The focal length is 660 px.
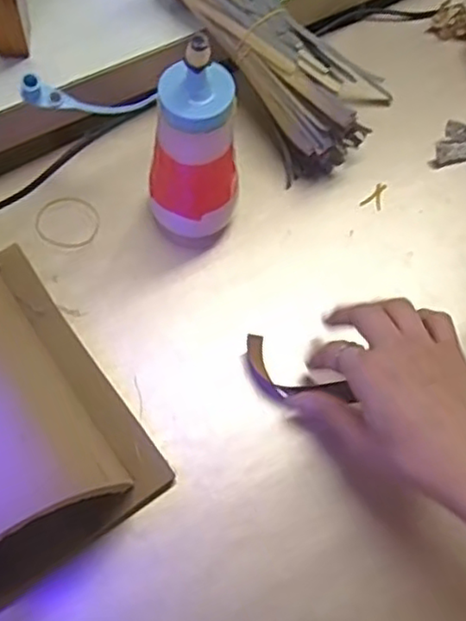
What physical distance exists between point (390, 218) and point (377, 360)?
181mm

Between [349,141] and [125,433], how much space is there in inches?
11.56

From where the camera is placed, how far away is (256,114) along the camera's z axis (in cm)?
54.4

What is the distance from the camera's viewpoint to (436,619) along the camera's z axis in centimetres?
41.2

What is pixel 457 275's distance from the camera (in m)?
0.51

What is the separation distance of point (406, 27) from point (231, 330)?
0.33 meters

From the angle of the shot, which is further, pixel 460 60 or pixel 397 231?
pixel 460 60

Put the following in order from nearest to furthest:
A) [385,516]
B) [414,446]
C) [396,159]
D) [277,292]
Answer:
1. [414,446]
2. [385,516]
3. [277,292]
4. [396,159]

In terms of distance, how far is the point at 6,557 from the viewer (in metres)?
0.38

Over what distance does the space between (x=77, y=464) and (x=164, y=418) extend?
0.10 metres

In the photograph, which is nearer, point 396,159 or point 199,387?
point 199,387

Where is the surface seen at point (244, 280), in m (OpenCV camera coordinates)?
(0.008, -0.021, 0.489)

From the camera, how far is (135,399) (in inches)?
17.45

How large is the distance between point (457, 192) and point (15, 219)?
0.34 m

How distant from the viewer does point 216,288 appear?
0.48 m

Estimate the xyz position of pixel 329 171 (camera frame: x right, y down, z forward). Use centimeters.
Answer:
(7.5, -10.8, 53.4)

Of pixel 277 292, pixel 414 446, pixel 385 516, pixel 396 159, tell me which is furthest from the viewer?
pixel 396 159

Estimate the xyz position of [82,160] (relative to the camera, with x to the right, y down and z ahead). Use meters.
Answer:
(-0.120, -0.118, 0.528)

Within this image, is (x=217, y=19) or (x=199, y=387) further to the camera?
(x=217, y=19)

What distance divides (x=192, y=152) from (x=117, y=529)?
0.24 meters

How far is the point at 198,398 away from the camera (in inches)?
17.66

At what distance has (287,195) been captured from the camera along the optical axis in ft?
1.73

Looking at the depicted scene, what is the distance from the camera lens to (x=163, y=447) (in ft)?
1.42
